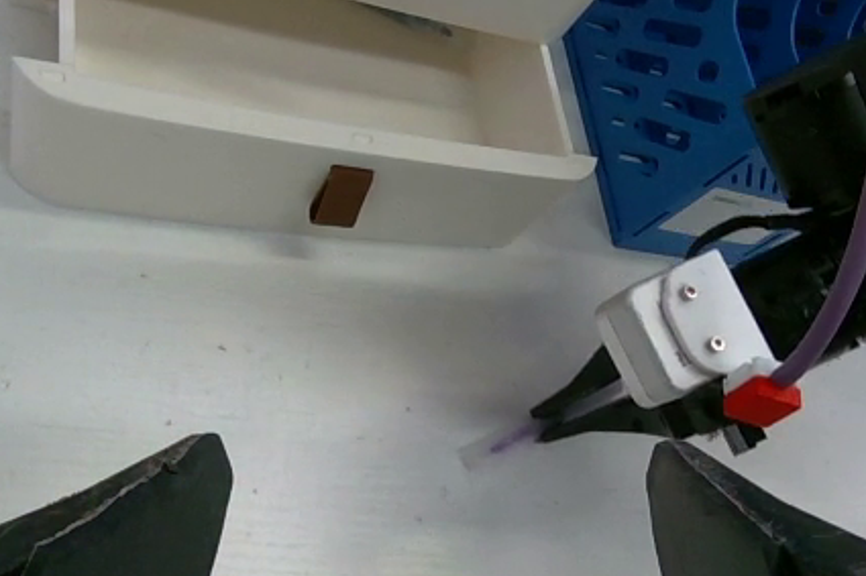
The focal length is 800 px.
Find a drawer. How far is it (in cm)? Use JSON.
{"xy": [231, 114], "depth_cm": 32.3}
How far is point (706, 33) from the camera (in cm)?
45.3
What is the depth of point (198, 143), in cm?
32.3
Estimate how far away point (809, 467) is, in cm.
53.6
